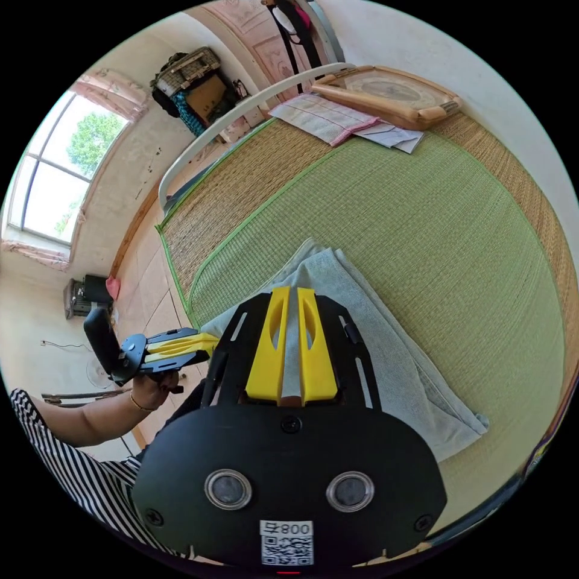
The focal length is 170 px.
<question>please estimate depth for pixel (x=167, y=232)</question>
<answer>Roughly 455 millimeters</answer>
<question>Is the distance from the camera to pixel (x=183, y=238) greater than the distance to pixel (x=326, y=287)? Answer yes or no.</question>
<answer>Yes</answer>
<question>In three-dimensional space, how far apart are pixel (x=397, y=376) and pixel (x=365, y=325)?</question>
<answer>Roughly 84 millimeters</answer>
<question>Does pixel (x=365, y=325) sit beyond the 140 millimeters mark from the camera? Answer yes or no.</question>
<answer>Yes</answer>
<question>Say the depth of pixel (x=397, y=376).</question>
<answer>Roughly 180 millimeters</answer>
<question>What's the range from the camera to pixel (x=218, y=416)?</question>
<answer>Roughly 45 millimeters</answer>
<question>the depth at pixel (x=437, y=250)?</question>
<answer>Roughly 222 millimeters</answer>
